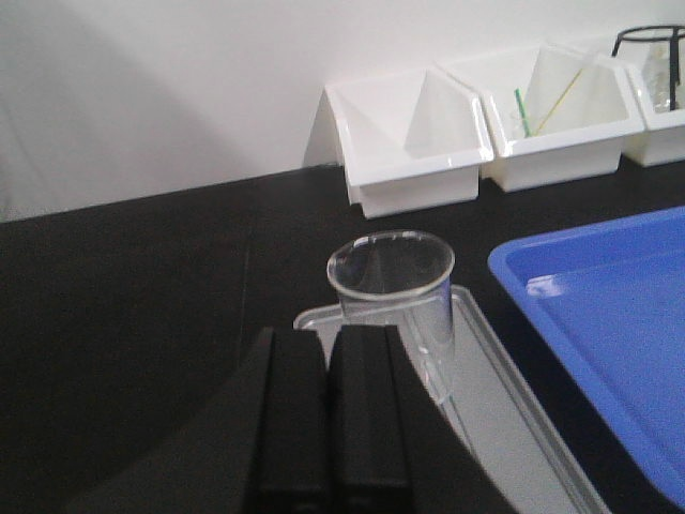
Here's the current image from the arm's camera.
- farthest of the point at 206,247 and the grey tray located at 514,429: point at 206,247
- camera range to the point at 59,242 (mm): 664
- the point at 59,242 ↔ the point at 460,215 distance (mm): 487
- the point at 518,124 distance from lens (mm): 750
